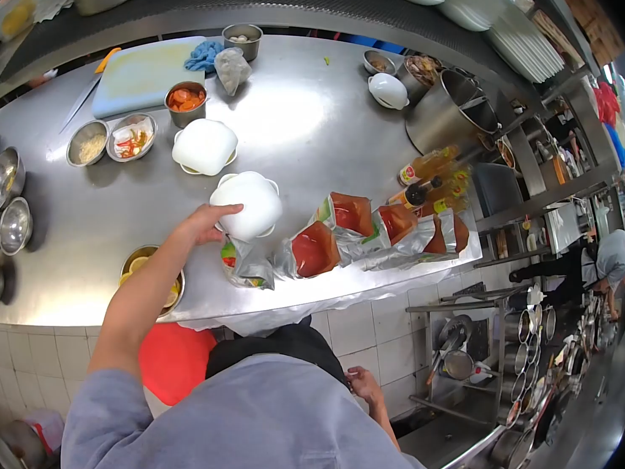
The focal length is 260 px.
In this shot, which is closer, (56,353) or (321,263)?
(321,263)

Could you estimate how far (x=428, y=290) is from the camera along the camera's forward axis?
5.686 ft

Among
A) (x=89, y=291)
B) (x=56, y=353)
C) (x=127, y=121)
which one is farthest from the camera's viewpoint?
(x=56, y=353)

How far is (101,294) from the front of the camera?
1.514ft

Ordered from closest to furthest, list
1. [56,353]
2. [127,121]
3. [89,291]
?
1. [89,291]
2. [127,121]
3. [56,353]

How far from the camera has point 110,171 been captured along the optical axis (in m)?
0.537

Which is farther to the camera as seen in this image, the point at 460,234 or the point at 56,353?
the point at 56,353

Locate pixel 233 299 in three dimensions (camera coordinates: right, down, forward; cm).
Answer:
(-18.3, 15.3, 57.6)

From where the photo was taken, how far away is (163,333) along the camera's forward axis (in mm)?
792

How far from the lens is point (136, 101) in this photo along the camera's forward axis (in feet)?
1.867

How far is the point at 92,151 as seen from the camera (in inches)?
20.65

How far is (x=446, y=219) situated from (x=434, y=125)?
389 mm

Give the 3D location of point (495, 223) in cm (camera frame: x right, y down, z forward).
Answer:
(79.2, -5.0, 91.0)

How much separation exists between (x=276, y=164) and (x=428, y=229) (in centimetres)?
42.2

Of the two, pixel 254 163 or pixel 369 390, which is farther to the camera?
pixel 254 163

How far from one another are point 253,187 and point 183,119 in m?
0.304

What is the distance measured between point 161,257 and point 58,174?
551 millimetres

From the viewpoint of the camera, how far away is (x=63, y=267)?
1.436ft

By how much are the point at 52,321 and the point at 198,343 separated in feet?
1.779

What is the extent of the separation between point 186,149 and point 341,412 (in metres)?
0.629

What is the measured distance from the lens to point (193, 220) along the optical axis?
44.8 centimetres

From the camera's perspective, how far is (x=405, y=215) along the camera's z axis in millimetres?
507

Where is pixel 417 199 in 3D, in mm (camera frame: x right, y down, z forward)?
(280, -93, 647)
